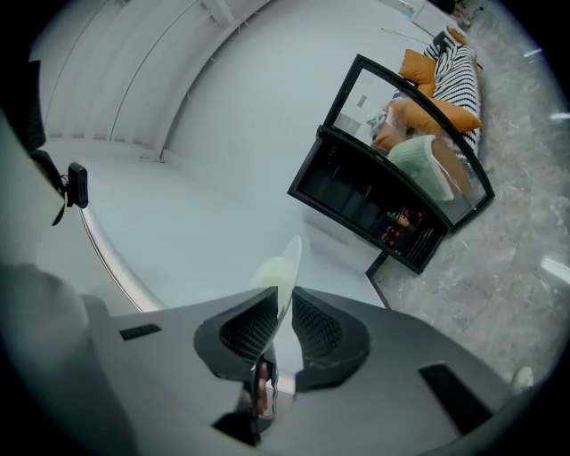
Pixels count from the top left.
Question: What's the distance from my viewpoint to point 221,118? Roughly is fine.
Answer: 103 cm

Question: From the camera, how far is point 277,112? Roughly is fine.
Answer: 94 cm

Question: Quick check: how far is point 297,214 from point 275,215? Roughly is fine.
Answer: 18 cm

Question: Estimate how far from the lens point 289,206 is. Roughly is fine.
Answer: 109 cm

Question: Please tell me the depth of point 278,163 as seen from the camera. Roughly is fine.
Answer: 104 cm

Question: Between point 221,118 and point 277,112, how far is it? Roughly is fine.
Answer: 56 cm

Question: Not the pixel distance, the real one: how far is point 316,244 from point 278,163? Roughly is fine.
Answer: 74 cm

